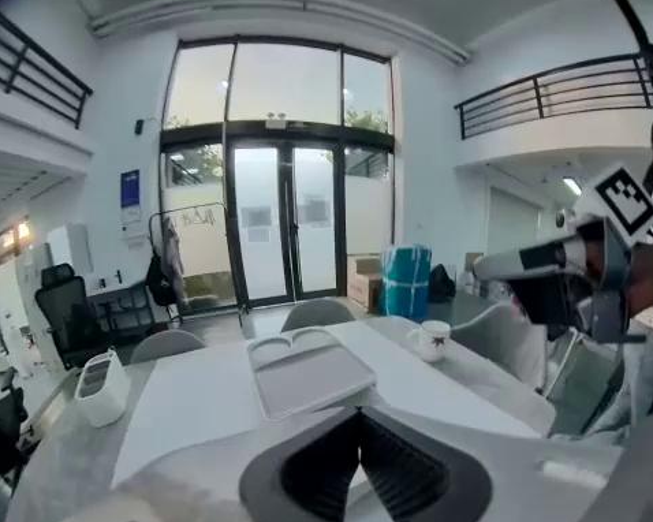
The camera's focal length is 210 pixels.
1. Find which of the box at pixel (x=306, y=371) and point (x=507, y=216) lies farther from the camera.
Point (x=507, y=216) lies farther out.
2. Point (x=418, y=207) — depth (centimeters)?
It's 313.1 centimeters away.
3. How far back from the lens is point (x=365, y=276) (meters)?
I'd say 2.592 meters.
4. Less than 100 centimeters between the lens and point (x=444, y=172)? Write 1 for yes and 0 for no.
0
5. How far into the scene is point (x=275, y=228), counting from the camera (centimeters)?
290.8 centimeters, roughly.
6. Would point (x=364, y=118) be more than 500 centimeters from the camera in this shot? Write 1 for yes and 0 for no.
0
